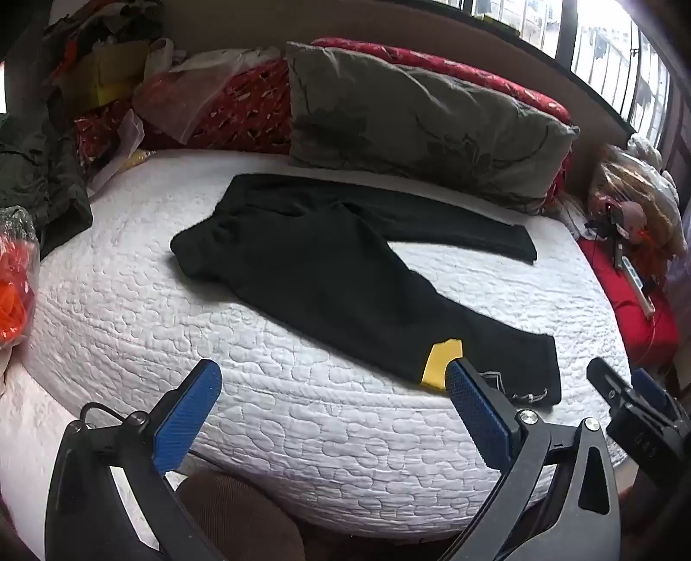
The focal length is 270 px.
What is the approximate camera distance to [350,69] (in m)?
0.367

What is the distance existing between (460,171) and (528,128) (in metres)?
0.202

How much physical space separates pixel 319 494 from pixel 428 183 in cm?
56.4

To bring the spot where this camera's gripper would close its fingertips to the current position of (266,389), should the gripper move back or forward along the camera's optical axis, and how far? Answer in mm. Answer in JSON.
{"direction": "forward", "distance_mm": 86}

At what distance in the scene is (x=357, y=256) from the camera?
306 mm

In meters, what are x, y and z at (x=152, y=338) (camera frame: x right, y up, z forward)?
(-0.189, -0.057, 0.225)

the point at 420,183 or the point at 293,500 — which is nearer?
the point at 293,500

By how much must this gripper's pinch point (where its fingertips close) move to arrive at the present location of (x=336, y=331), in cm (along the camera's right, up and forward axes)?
(0.2, -1.0, 12.2)

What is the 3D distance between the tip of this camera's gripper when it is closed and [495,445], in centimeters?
8.7

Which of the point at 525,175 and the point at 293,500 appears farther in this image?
the point at 525,175

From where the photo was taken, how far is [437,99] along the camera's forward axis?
38.7cm

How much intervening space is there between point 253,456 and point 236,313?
141 mm

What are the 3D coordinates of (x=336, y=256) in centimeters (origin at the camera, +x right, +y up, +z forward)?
(0.1, 3.1, 30.3)

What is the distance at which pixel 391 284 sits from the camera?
0.949 feet

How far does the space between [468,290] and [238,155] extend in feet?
1.798

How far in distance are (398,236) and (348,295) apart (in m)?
0.133

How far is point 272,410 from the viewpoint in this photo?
0.679 ft

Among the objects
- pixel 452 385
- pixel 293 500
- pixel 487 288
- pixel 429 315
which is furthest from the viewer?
pixel 487 288

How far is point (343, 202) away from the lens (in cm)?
36.0

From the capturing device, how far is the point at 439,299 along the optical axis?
0.961 feet

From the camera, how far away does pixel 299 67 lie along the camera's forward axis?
373 mm

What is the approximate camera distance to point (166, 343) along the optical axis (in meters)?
0.226

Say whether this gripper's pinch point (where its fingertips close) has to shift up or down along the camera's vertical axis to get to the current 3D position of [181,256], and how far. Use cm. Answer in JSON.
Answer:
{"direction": "up", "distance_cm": 6.6}

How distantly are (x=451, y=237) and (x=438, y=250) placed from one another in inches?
1.46

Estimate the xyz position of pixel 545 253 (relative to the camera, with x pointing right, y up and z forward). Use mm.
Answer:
(425, 61, 412)

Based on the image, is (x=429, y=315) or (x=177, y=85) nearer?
(x=429, y=315)

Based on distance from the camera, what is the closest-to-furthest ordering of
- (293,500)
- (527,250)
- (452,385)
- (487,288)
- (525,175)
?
1. (452,385)
2. (293,500)
3. (487,288)
4. (527,250)
5. (525,175)
